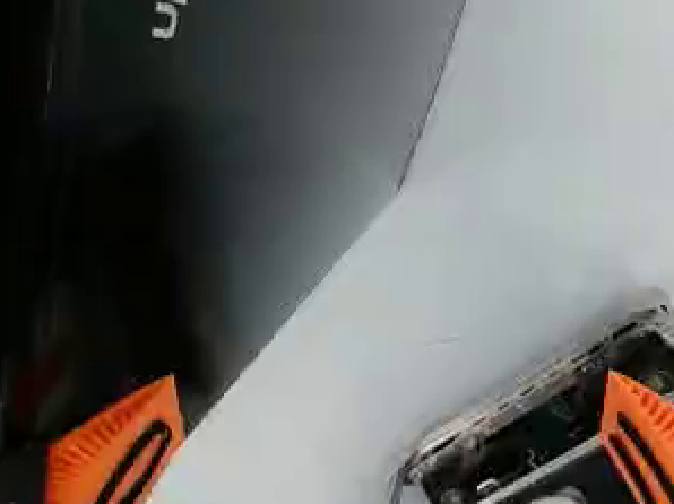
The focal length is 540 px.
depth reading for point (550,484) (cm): 61.5
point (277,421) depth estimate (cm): 108.6
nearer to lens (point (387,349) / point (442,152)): point (442,152)
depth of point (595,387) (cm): 78.7
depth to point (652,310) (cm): 76.5
